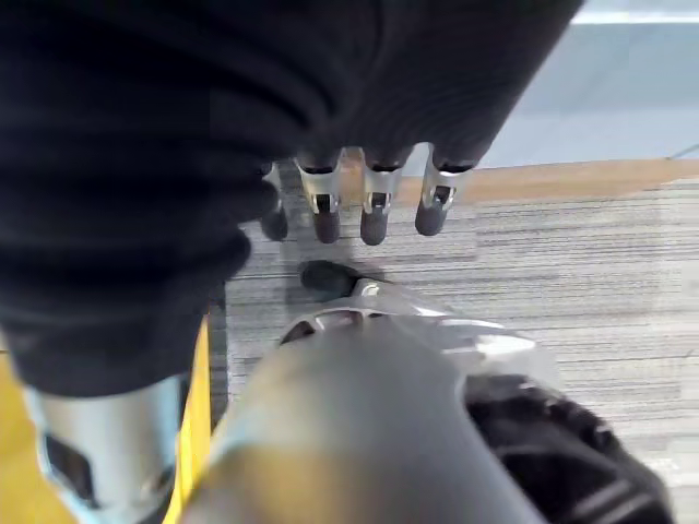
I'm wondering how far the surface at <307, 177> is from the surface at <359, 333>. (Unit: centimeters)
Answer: Estimated: 7 cm.
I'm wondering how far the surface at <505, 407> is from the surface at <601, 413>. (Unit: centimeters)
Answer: Estimated: 68 cm.
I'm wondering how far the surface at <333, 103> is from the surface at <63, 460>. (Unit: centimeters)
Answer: Estimated: 10 cm.
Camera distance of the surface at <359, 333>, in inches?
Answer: About 5 in from the camera.
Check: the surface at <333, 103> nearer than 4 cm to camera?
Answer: no
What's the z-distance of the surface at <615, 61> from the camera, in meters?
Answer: About 0.18 m.
